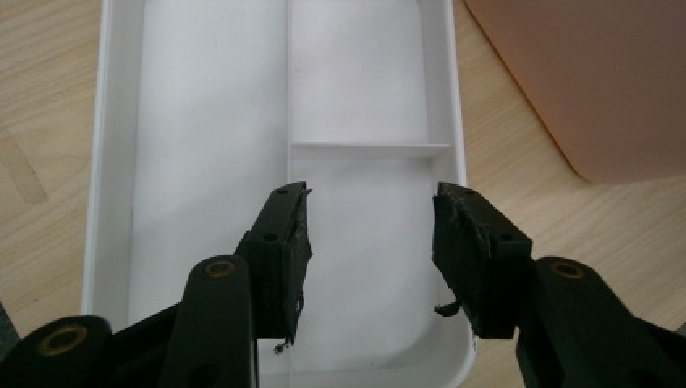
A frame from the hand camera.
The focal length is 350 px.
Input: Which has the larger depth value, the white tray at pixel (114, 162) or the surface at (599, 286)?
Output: white tray at pixel (114, 162)
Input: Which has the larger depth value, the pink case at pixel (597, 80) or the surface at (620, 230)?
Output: surface at (620, 230)
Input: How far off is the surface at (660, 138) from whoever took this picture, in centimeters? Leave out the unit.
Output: 13.9
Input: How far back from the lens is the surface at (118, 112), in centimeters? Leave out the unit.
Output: 15.5
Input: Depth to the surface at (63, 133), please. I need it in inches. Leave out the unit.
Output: 6.5
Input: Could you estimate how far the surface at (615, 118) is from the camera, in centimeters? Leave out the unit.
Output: 15.3
